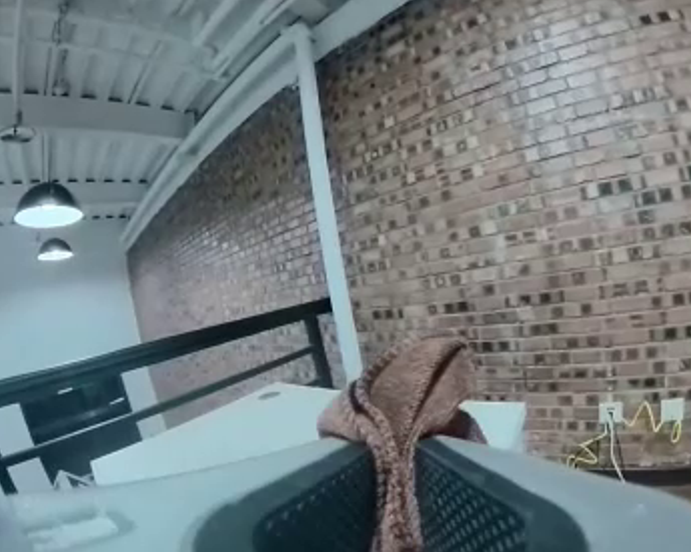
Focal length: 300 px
Question: The spot at (147,77) nearer to the lens than the spot at (263,55)?
Answer: no

Question: Which one's further back, the spot at (549,43) or the spot at (285,185)? Tell me briefly.
Answer: The spot at (285,185), it's more distant.

Question: From this vantage point, how far off is the spot at (201,359)? Tell me briefly.
Answer: It's about 3.20 meters away.

Question: Please report the distance between the lens and the spot at (491,409). Tell me briefly.
Answer: Roughly 0.51 meters.

Question: What's the distance from my viewpoint to the spot at (591,447)? Tell me briefly.
Answer: Looks like 0.87 meters.

